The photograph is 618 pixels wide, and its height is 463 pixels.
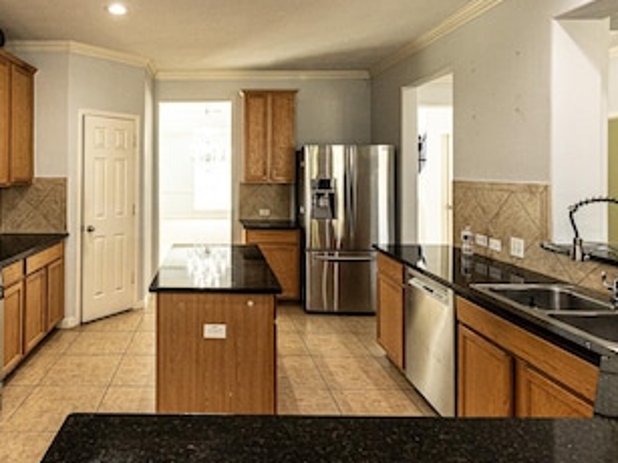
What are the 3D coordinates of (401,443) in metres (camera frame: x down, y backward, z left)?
(0.41, -1.14, -0.16)

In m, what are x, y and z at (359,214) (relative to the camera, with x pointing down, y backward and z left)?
(-0.22, -5.52, -0.45)

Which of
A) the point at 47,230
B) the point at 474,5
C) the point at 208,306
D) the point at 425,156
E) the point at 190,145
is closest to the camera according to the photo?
the point at 208,306

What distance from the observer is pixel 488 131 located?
3.64 metres

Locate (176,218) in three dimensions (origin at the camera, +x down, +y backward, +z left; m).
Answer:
(-0.30, -10.18, 2.80)

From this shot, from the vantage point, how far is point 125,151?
496 centimetres

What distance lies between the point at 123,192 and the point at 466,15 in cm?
346

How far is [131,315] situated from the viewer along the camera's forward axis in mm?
5059

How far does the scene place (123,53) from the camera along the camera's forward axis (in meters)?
4.64

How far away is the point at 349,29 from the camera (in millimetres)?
4222

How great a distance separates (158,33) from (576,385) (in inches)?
143

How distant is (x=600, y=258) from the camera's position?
2.72 m

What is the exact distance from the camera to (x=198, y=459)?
99cm

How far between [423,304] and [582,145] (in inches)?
48.6

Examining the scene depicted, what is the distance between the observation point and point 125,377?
3617 mm

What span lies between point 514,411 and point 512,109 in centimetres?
176

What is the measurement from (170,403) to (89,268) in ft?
7.72

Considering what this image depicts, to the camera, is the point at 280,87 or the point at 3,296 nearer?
the point at 3,296

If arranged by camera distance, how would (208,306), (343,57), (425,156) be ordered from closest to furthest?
(208,306) → (343,57) → (425,156)

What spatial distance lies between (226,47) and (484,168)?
98.4 inches

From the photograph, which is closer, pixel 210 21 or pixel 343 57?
pixel 210 21

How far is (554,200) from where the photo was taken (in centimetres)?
303
